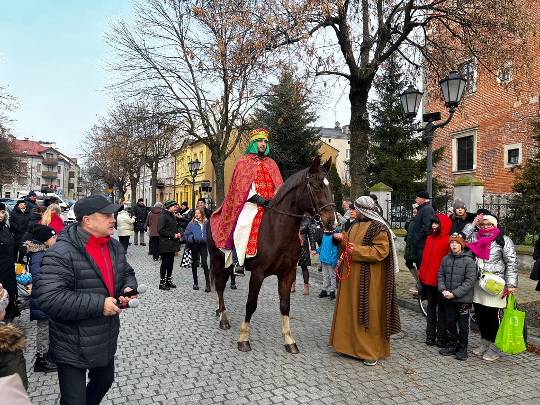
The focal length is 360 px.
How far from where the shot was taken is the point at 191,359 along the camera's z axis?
4.51 meters

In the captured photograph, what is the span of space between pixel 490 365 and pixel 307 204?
305 cm

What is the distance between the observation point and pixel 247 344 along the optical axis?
4875 millimetres

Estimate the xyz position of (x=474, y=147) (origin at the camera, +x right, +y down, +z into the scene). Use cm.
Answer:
(1213, -328, 2155)

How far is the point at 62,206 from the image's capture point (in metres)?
24.2

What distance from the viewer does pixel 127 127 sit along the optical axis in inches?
671

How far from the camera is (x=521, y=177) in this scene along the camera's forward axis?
12.3 meters

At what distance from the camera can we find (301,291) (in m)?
8.71

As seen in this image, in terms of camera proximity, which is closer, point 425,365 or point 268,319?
point 425,365

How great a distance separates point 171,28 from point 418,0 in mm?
11027

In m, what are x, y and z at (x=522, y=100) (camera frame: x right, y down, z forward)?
(7.51, -3.03, 10.84)

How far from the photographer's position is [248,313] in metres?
4.95

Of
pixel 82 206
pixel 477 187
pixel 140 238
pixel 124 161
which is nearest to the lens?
pixel 82 206

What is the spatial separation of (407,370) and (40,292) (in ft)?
13.0

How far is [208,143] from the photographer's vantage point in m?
18.9

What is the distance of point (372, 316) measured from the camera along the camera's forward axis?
444 cm

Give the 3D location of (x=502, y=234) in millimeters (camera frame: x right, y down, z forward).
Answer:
(3064, 425, 4801)

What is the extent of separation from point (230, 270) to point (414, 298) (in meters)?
3.97

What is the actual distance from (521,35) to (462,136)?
48.3 feet

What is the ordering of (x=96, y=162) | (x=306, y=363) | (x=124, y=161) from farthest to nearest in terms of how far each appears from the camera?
(x=96, y=162) → (x=124, y=161) → (x=306, y=363)

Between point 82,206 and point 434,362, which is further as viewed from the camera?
point 434,362

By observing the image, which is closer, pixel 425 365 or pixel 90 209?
pixel 90 209

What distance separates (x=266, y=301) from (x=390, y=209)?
8.11 metres
